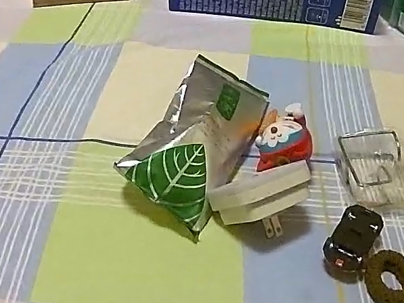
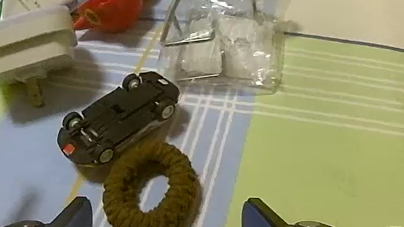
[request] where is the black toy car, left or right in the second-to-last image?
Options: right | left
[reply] right
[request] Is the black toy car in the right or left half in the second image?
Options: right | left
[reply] left
